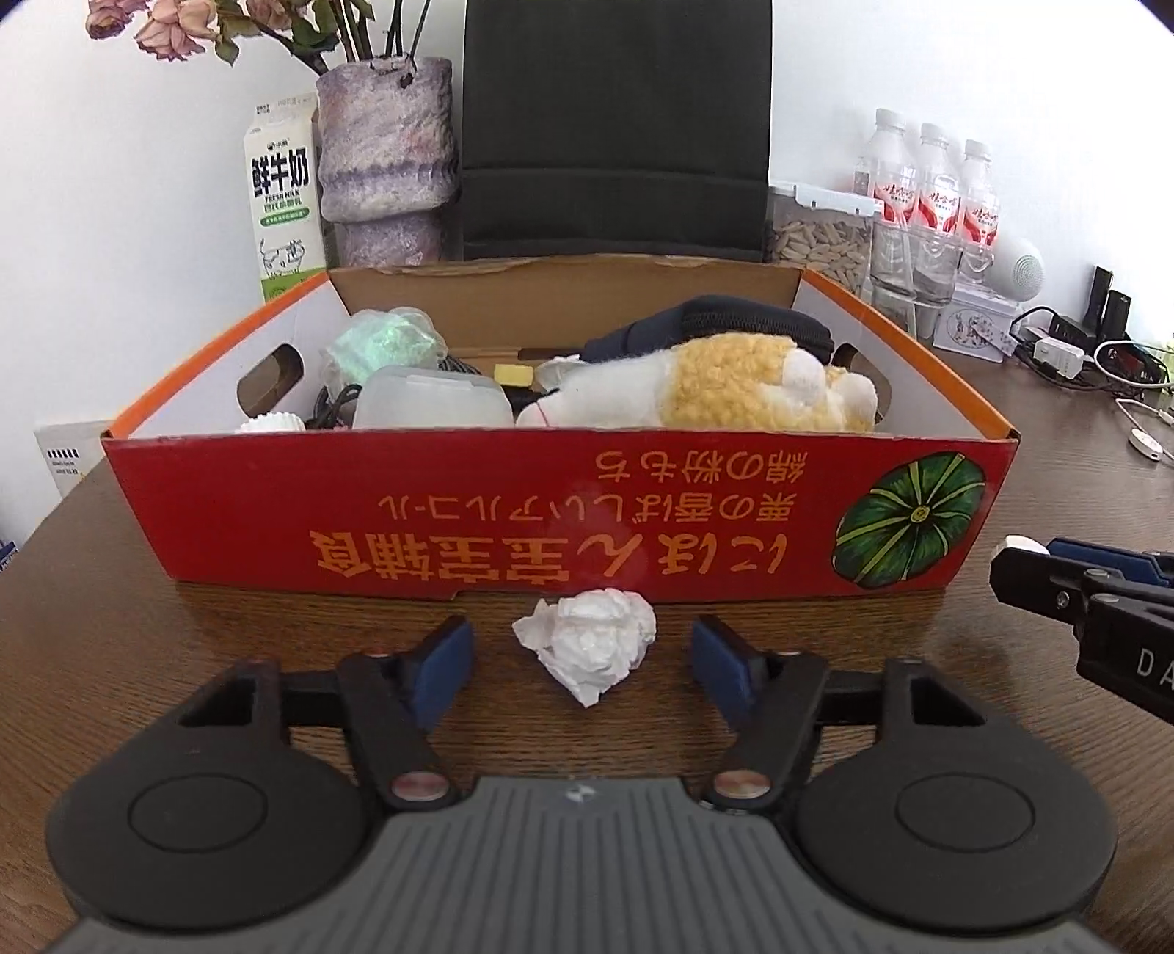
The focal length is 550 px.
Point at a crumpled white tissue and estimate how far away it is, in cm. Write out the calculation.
Position in the image: (588, 643)
Edges: (560, 598), (631, 671)
Apparent size = sqrt((631 - 560)**2 + (671 - 598)**2) = 102 px
True size ~ 2.8 cm
Distance = focal length * true size / apparent size = 550 * 2.8 / 102 = 15.1 cm
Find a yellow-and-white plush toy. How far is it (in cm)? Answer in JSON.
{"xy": [734, 393], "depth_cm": 14.6}
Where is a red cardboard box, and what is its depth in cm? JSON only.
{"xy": [514, 514], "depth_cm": 15.1}
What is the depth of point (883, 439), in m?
0.135
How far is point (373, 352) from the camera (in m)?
0.231
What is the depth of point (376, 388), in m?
0.200
